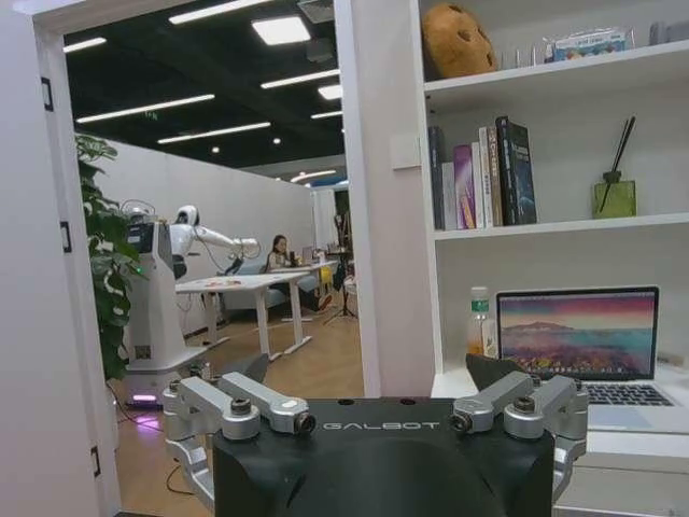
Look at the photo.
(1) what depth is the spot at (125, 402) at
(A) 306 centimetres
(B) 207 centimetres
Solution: (A) 306 centimetres
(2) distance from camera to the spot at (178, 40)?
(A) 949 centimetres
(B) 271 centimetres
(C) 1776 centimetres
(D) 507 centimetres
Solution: (D) 507 centimetres
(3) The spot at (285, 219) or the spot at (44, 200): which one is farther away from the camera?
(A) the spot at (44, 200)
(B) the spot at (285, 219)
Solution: (B) the spot at (285, 219)
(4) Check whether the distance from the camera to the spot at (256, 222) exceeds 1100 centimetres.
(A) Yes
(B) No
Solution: (B) No
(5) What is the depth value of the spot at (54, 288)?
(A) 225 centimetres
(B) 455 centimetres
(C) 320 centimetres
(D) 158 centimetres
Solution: (D) 158 centimetres
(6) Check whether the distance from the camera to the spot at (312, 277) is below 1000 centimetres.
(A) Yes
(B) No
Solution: (A) Yes
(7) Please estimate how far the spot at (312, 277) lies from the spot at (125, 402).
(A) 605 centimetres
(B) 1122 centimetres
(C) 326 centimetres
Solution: (C) 326 centimetres
